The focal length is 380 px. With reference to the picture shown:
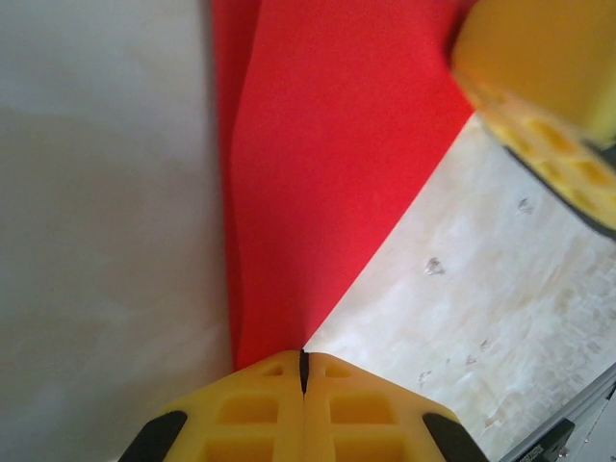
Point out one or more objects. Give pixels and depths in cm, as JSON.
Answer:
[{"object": "red paper", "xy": [327, 173], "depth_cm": 8.0}]

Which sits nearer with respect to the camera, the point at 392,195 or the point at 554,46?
the point at 554,46

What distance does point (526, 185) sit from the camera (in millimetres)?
141

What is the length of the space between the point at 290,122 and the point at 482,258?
0.346ft

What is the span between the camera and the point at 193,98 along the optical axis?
0.200 ft

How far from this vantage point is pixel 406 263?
0.375 feet

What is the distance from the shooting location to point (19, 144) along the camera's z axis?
0.050 m

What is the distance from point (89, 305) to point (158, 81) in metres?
0.039

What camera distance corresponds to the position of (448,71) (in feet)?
0.294

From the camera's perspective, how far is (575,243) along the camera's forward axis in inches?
7.81

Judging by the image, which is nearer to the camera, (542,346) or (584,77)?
(584,77)

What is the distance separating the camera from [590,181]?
80mm

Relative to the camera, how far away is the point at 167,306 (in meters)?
0.073

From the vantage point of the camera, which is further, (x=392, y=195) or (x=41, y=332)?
(x=392, y=195)

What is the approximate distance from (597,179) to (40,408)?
11.5 centimetres

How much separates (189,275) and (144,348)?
0.055ft

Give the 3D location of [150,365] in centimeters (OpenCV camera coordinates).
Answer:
(-3.0, 2.6, 7.6)

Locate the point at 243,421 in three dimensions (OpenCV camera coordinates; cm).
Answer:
(-1.1, 3.6, 7.3)
